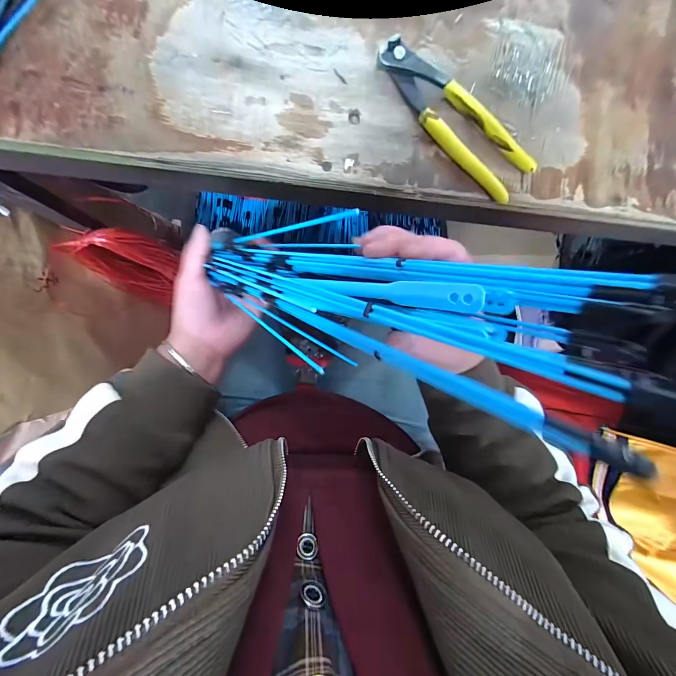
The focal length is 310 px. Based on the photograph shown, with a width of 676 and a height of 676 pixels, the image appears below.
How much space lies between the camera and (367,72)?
0.275m

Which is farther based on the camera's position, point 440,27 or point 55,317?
point 55,317

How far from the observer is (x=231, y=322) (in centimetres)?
30.0

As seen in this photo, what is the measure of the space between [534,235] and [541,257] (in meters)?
0.079

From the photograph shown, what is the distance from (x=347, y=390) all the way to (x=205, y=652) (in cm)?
31.7

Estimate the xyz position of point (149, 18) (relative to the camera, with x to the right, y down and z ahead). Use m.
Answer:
(-0.158, -0.268, 0.257)

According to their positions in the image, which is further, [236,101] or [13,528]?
[236,101]

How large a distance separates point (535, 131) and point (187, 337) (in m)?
0.384

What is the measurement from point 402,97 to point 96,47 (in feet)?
0.843

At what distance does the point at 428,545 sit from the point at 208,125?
33.1 cm

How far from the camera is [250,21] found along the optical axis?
10.45 inches

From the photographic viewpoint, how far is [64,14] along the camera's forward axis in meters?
0.248

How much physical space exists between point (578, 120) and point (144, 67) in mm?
398

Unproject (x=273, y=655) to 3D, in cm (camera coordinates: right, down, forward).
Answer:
(-2.4, 11.8, 11.4)

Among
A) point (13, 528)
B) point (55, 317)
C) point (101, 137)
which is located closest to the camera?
point (13, 528)

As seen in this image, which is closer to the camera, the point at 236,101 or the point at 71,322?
the point at 236,101

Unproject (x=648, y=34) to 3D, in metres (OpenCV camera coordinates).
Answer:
(0.317, -0.310, 0.313)

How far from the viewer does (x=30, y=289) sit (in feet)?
1.391

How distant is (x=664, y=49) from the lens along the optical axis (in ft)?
1.041

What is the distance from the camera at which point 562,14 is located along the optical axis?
29.8cm

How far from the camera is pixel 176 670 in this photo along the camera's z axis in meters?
0.092

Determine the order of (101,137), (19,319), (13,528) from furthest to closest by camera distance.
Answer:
(19,319), (101,137), (13,528)

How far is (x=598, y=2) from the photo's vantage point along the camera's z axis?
0.307 metres
